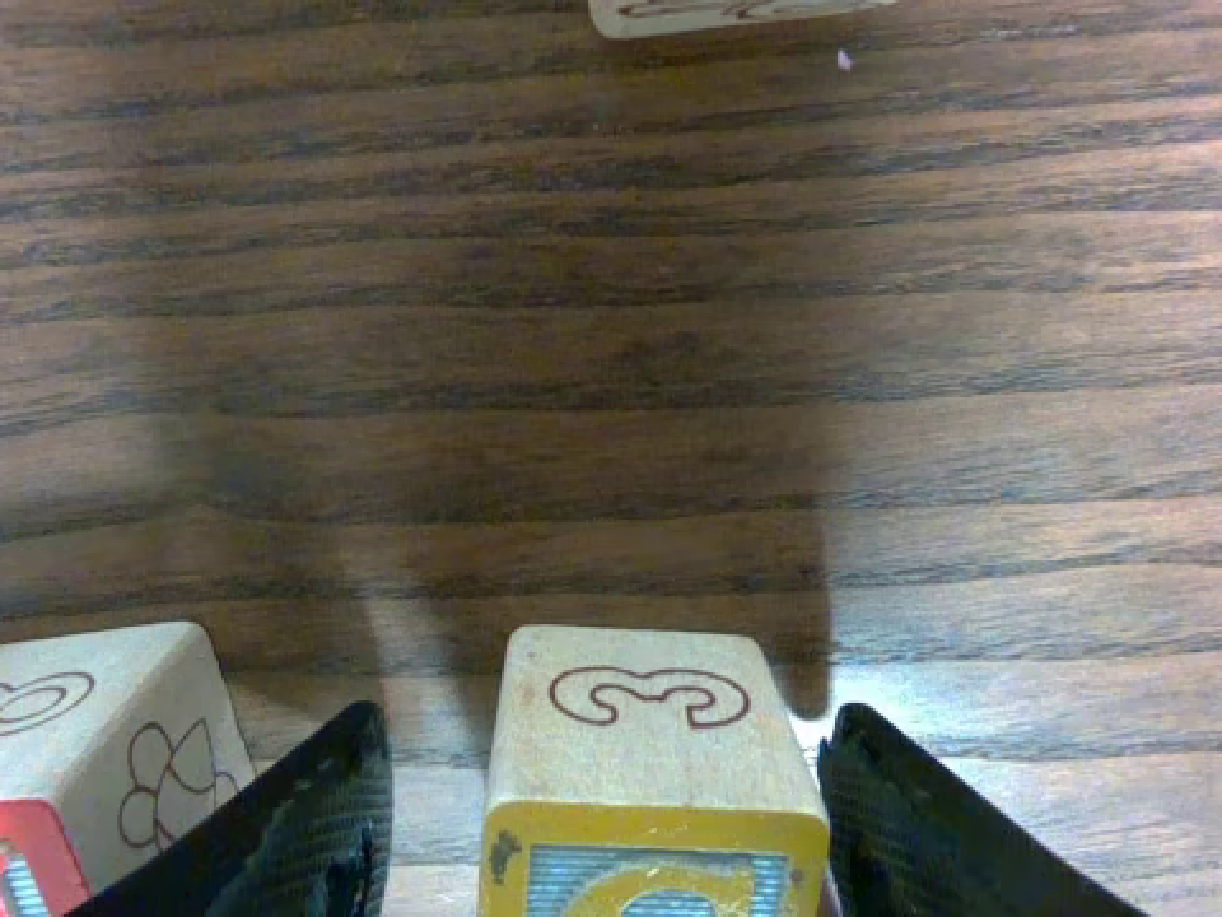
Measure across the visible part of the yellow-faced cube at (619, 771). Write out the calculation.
Real size ≈ 2.8 cm
Edge pixels: (490, 771), (808, 771)
Apparent size = 808 - 490 = 318 px
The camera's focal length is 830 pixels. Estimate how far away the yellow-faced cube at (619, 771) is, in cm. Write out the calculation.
Depth = focal length · real size / apparent size = 830 · 2.8 / 318 = 7.3 cm
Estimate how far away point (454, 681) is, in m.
0.099
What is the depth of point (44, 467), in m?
0.090
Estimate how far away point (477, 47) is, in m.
0.079
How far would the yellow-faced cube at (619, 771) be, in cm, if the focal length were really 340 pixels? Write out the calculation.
Depth = focal length · real size / apparent size = 340 · 2.8 / 318 = 3.0 cm
